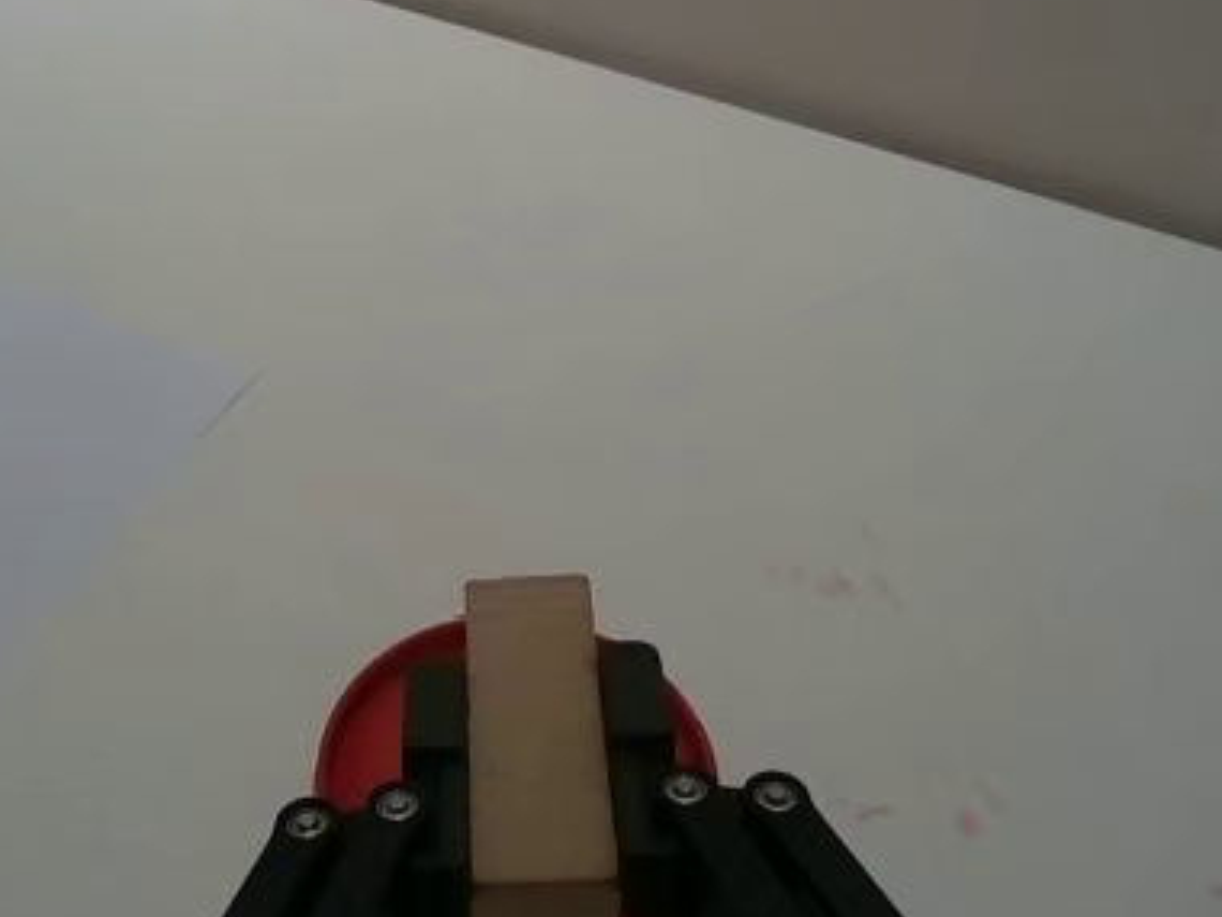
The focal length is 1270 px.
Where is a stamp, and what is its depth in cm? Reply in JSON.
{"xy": [535, 760], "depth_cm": 15.1}
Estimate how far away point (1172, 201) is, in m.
0.367
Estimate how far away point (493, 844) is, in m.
0.145
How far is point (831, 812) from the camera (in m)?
0.214
